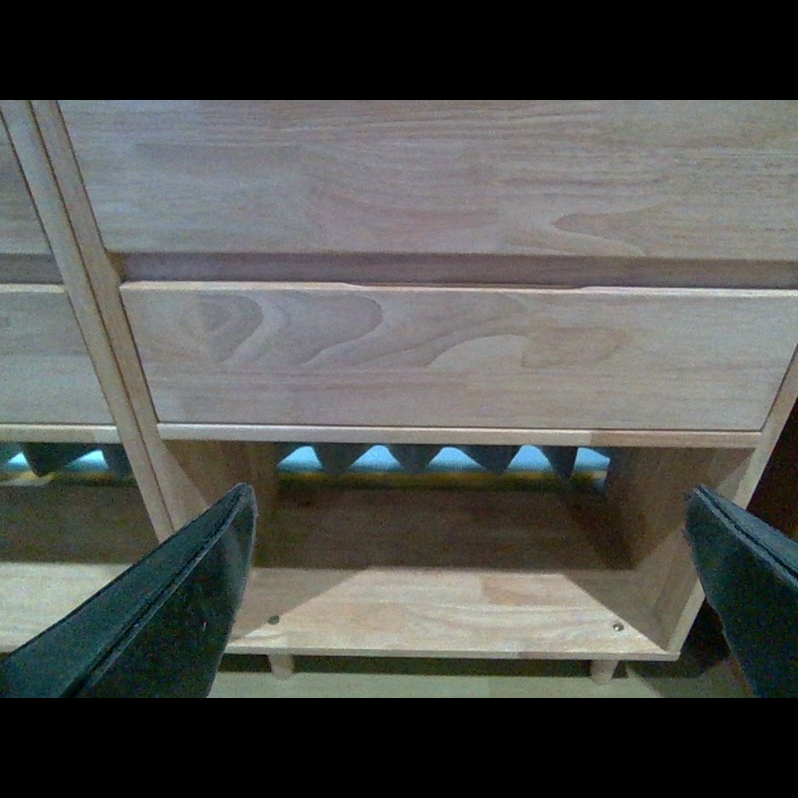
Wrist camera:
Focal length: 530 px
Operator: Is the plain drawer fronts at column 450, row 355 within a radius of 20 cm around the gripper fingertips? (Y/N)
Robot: N
